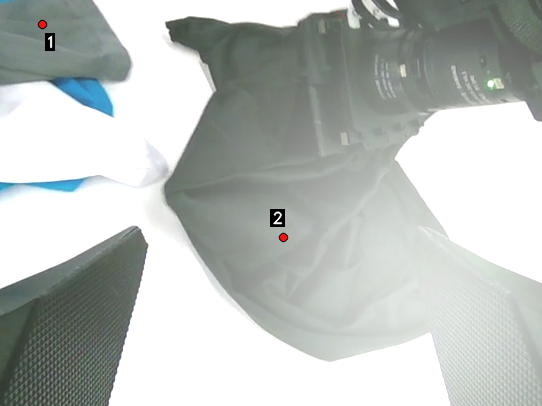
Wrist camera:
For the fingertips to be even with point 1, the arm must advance 10.7 in.
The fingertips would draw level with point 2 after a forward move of 4.0 in.
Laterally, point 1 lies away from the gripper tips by 8.3 in left.
